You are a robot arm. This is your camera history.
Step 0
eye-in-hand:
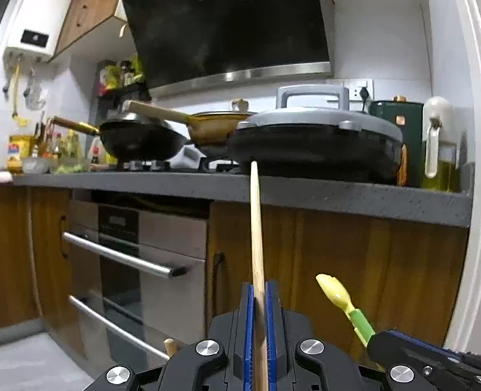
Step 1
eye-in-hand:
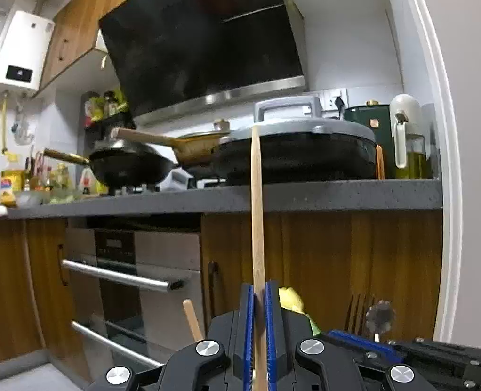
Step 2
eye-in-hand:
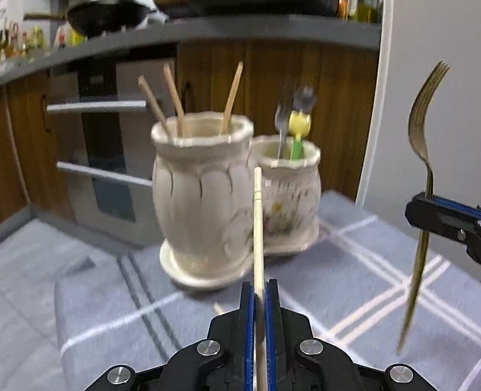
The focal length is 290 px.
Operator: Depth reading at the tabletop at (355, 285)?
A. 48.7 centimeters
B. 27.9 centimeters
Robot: B
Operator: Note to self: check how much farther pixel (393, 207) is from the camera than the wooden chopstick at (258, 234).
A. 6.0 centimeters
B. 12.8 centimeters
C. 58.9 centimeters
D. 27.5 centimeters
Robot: D
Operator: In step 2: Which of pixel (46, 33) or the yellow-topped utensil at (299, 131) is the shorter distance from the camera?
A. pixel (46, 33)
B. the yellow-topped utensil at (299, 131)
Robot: B
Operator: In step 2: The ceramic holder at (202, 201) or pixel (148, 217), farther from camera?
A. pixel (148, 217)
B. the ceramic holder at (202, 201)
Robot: A
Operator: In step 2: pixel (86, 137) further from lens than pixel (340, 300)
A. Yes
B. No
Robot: A
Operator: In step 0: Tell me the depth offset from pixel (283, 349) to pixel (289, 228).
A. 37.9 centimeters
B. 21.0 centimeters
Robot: A
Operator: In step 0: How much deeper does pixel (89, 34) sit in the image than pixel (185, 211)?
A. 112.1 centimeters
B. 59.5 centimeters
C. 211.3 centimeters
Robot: B
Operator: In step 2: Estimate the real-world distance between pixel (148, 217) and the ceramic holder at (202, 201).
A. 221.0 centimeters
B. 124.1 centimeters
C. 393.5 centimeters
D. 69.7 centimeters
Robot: D
